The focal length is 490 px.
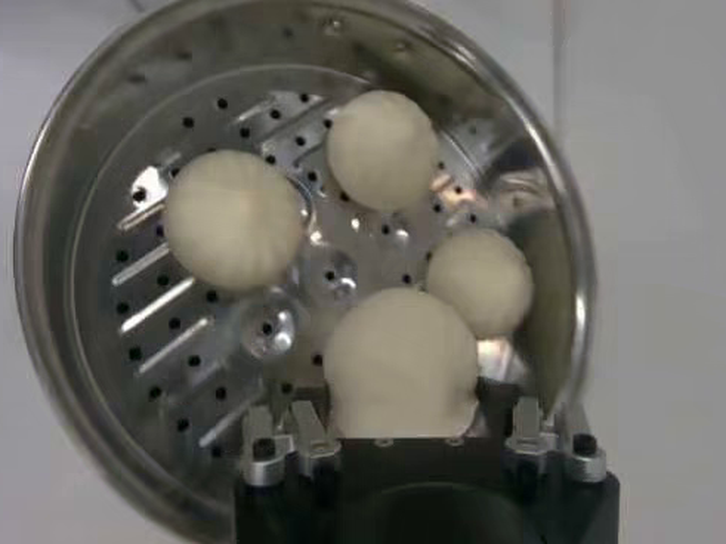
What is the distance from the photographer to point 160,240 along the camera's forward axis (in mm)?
278

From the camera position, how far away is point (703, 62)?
0.46 meters

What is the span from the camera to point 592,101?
1.852 feet

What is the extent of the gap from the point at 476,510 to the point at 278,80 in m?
0.29

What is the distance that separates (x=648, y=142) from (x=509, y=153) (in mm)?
258

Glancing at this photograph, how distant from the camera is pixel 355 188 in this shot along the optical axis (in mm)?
307

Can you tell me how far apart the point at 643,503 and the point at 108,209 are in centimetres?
47.2

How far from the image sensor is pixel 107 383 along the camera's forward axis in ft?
0.82

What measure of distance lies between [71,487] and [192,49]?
31.8 cm

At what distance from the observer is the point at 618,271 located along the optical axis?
488 millimetres

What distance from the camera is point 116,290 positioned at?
26.4 cm

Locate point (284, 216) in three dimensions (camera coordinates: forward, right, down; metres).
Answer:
(0.249, -0.039, -0.028)

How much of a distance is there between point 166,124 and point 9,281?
0.20m

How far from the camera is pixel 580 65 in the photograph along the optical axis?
23.32 inches

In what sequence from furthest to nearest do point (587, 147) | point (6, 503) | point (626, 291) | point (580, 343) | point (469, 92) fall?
1. point (587, 147)
2. point (626, 291)
3. point (6, 503)
4. point (469, 92)
5. point (580, 343)

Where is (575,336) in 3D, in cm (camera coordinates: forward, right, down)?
(28.5, 12.8, 3.8)

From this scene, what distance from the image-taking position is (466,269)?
30.4cm

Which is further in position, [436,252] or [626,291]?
[626,291]

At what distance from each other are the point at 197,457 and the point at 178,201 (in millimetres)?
134

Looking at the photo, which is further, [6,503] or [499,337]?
[6,503]

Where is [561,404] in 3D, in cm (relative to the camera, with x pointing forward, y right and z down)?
(28.1, 11.7, 7.8)

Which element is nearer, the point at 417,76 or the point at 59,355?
the point at 59,355

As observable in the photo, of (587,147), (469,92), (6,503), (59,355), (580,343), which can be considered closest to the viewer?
(59,355)
